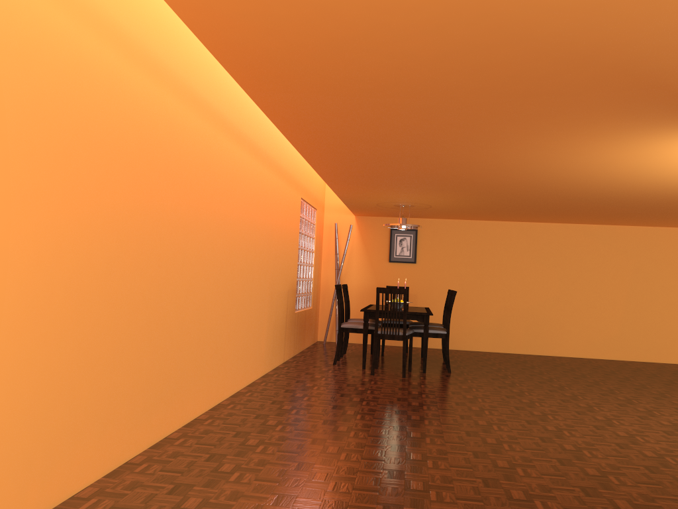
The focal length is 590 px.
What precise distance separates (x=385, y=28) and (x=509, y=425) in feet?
8.70

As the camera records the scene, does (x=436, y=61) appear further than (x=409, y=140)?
No

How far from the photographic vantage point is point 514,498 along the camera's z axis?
7.94 feet

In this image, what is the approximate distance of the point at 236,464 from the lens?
267 centimetres

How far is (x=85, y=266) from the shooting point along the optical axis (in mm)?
2230

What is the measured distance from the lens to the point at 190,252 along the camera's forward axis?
327 cm

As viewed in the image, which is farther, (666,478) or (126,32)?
(666,478)

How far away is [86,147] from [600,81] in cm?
204

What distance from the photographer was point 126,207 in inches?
99.6

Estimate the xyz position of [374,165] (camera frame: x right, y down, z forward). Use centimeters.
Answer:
(26, -66, 436)

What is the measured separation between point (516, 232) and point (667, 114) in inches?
197

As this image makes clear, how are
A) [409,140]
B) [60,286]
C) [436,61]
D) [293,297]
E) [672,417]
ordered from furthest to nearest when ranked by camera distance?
[293,297] > [672,417] > [409,140] > [436,61] > [60,286]

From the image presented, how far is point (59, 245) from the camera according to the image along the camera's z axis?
6.78ft

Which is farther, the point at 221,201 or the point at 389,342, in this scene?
the point at 389,342

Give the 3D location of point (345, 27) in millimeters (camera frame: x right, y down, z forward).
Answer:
(23, -766, 1982)

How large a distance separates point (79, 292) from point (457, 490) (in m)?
1.72

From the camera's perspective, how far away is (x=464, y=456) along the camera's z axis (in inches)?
117

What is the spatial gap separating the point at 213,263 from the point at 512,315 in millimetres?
5065

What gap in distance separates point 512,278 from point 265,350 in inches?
154

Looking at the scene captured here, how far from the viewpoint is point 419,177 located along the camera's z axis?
479 centimetres

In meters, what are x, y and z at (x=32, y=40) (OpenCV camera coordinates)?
(-0.98, -0.68, 1.87)

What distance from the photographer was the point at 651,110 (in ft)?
8.91

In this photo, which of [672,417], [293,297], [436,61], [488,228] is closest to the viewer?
[436,61]
